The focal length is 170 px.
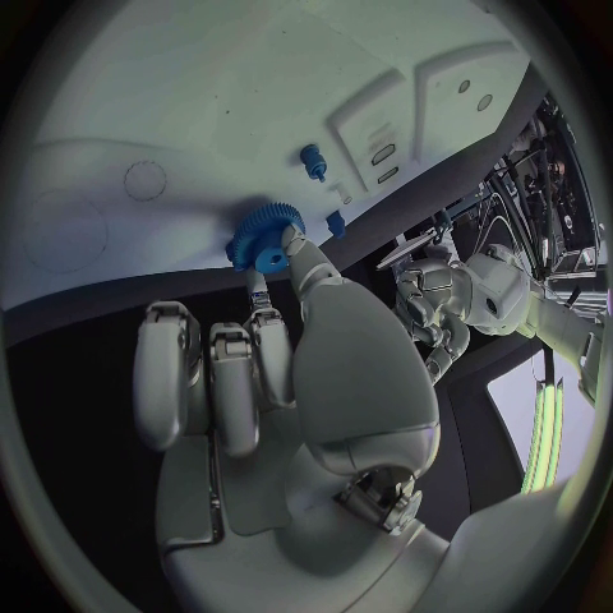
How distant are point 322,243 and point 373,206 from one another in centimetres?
9.5

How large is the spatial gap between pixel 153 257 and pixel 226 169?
87mm

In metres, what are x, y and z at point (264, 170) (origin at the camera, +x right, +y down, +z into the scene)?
(-0.025, -0.073, 0.100)

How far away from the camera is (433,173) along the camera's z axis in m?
0.189

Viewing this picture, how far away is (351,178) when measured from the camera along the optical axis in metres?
0.147

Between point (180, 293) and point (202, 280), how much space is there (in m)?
0.036

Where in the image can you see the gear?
(264, 238)

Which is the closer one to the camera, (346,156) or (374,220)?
(346,156)

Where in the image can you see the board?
(153, 115)

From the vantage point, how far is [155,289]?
0.524 feet

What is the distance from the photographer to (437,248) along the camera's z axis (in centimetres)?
131.1

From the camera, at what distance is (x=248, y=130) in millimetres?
69

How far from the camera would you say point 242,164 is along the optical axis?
8.6cm

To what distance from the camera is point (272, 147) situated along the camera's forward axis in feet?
0.282

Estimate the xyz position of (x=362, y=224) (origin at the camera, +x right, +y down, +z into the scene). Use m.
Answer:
(0.108, -0.119, 0.286)

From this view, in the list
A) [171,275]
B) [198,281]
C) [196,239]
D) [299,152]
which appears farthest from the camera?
[198,281]

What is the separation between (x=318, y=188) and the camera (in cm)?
14.3

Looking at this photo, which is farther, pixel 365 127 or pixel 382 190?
pixel 382 190

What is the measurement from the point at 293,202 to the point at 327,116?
74 mm
